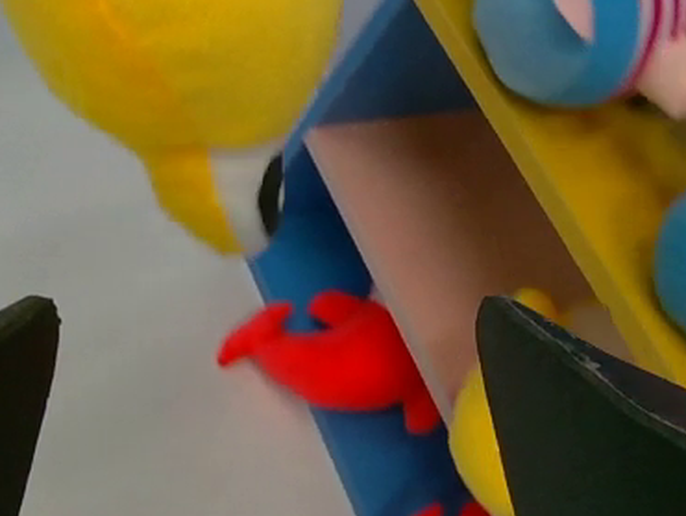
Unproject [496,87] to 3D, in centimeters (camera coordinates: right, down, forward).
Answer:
(7.2, -8.1, 34.4)

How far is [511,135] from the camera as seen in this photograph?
1.121ft

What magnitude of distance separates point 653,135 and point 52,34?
1.059ft

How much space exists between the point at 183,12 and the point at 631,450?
11.5 centimetres

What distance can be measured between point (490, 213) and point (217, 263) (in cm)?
20.6

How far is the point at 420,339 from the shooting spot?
426 mm

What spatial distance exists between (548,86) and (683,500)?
0.859ft

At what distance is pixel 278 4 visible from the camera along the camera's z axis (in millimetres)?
155

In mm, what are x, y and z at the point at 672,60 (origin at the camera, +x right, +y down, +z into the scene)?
(136, -82, 304)

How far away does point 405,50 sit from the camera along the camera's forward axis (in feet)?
1.404

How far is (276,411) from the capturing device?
20.46 inches

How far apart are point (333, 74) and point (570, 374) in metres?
0.355

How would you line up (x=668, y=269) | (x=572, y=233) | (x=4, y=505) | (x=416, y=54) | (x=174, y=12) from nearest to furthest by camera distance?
(x=4, y=505), (x=174, y=12), (x=668, y=269), (x=572, y=233), (x=416, y=54)

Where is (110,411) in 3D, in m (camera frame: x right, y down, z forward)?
(-0.150, 0.099, 0.462)

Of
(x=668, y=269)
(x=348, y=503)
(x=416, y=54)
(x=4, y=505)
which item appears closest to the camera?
(x=4, y=505)

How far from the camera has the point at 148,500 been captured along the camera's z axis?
45.0 centimetres

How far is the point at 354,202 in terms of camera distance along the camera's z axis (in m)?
0.454

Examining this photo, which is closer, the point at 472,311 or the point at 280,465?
the point at 472,311

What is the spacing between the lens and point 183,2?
0.480 ft

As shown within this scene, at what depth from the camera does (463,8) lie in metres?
0.364

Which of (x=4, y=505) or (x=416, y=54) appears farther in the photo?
(x=416, y=54)

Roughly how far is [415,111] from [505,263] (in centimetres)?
12.2
